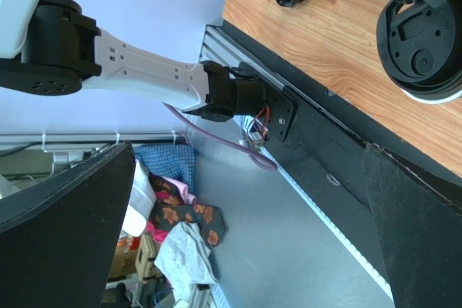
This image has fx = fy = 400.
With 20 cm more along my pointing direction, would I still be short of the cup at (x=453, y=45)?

no

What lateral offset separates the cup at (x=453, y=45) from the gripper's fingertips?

right by 14.1 cm

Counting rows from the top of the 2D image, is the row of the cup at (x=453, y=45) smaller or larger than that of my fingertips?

smaller

